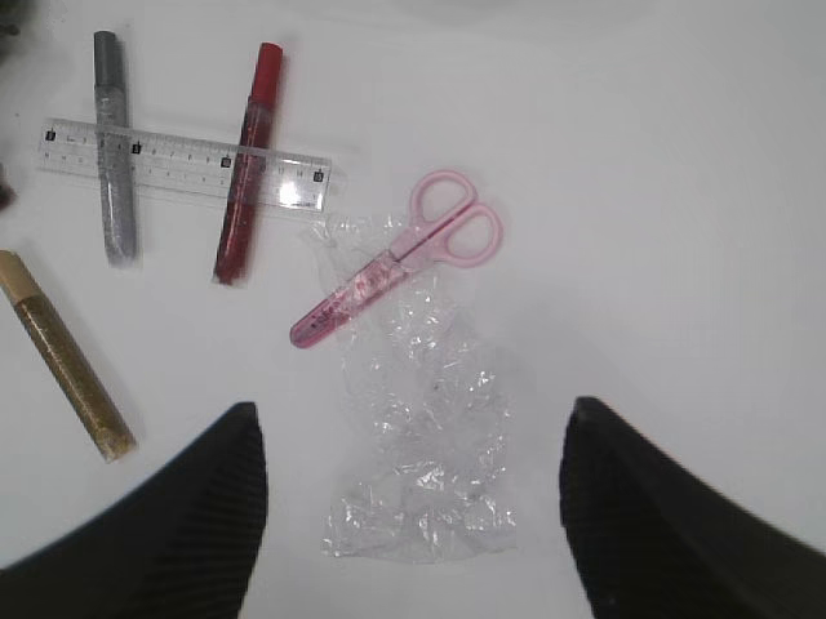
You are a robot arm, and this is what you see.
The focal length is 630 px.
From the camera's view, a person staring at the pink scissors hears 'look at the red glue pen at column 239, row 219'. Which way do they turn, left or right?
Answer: left
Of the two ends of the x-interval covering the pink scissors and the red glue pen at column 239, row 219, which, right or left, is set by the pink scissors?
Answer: right
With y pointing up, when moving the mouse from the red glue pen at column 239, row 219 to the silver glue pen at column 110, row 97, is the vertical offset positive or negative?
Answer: positive
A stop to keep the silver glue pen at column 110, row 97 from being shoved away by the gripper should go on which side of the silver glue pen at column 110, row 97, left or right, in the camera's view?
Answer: left
